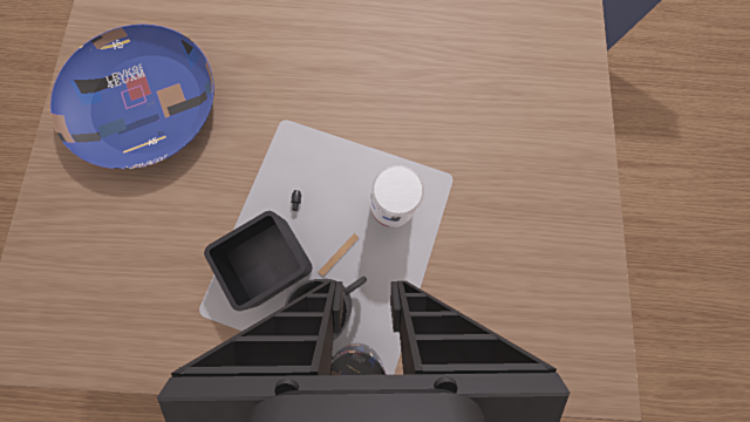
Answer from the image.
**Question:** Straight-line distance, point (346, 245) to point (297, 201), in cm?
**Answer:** 11.0

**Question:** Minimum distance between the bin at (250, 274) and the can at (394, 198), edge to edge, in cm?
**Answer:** 12.7

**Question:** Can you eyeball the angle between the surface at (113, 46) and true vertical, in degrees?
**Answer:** 51

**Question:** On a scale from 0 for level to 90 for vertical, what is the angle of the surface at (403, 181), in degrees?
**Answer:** 0

